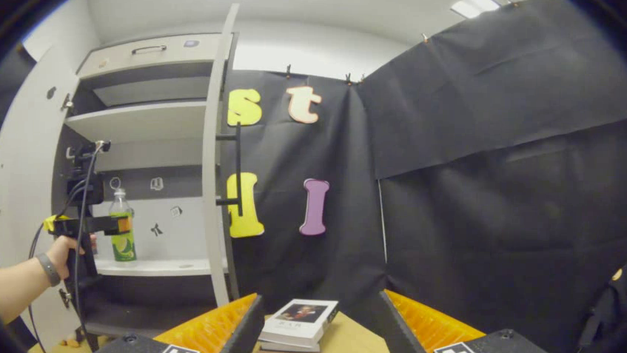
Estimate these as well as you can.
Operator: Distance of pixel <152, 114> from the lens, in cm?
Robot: Looks like 50.3 cm.
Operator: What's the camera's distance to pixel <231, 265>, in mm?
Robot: Looks like 461 mm.
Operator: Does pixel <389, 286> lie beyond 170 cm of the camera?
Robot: no
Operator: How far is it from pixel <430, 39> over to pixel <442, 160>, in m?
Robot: About 0.714 m apart.
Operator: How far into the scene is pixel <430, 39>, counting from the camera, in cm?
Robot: The camera is 89.1 cm from pixel <430, 39>.
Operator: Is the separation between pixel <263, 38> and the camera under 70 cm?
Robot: no
